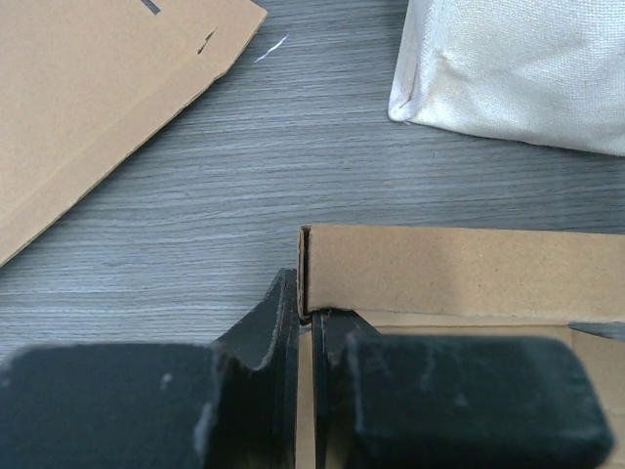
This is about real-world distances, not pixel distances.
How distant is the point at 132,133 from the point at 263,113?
7.1 centimetres

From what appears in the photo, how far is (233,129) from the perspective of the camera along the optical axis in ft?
0.701

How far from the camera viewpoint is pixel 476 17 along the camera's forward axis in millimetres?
151

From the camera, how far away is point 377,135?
0.678ft

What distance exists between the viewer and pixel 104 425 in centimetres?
3.0

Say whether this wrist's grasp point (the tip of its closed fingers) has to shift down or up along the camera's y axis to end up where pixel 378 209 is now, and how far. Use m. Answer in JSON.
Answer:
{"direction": "up", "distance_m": 0.032}

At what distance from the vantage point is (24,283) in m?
0.205

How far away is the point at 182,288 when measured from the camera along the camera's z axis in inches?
7.81

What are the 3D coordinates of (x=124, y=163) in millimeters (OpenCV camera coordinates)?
(-107, -41, 215)

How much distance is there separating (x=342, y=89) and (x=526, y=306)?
0.158m

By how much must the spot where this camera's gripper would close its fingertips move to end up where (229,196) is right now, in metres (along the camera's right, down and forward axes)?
(-0.041, -0.040, 0.057)

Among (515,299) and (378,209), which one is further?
(378,209)

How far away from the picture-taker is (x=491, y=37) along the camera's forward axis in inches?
6.10

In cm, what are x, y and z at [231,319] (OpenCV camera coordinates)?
(-4.1, 4.2, 19.4)

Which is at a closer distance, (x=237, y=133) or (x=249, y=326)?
(x=249, y=326)

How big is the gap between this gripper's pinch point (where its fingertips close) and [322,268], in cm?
5.0

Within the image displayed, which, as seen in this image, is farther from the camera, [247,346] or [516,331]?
[516,331]

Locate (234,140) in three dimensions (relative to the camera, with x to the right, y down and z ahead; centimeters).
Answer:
(-4.4, -5.3, 21.2)

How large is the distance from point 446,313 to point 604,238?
0.160 ft

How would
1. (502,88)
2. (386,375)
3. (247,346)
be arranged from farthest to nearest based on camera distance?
(502,88) > (247,346) > (386,375)

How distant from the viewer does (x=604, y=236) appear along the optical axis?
103 mm

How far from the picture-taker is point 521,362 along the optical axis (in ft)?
0.110

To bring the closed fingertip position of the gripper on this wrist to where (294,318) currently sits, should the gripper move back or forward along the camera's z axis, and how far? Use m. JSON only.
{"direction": "back", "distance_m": 0.049}

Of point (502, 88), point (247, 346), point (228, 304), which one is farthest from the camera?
point (228, 304)

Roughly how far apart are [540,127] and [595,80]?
29 mm

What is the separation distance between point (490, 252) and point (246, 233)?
130 mm

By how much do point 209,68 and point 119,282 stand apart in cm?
12.4
